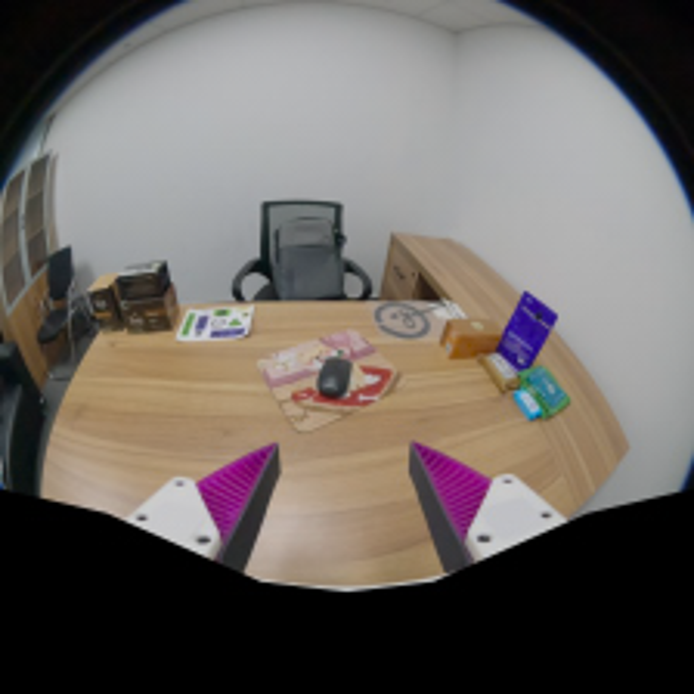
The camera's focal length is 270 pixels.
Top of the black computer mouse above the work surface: 28 millimetres.
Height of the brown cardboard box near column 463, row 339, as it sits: 78 millimetres.
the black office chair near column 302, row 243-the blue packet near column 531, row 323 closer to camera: The blue packet.
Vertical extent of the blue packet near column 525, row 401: 24 millimetres.
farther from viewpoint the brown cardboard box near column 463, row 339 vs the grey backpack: The grey backpack.
